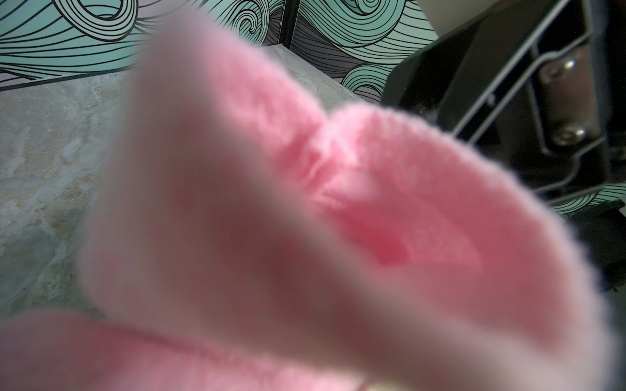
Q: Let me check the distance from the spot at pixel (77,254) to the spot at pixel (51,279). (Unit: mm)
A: 23 millimeters
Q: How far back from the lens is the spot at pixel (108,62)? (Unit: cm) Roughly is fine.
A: 39 centimeters
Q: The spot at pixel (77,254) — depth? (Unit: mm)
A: 205 millimeters
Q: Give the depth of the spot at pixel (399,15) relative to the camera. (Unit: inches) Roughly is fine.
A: 22 inches
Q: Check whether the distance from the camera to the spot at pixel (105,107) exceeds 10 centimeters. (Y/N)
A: Y
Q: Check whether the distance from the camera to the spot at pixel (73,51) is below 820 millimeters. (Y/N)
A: Y
